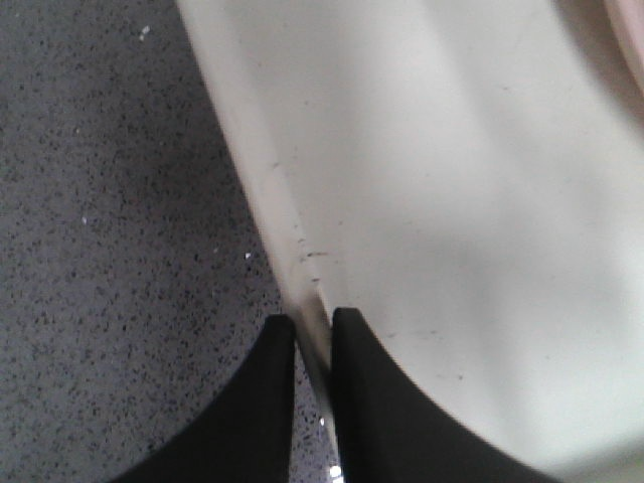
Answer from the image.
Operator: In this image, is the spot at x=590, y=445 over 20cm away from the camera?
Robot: Nope.
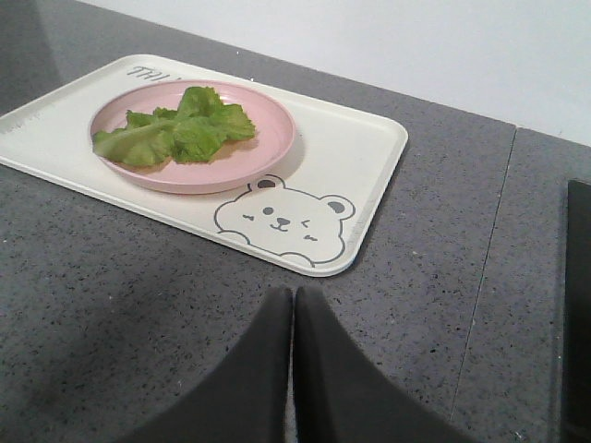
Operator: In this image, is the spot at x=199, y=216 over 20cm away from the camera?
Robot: Yep.
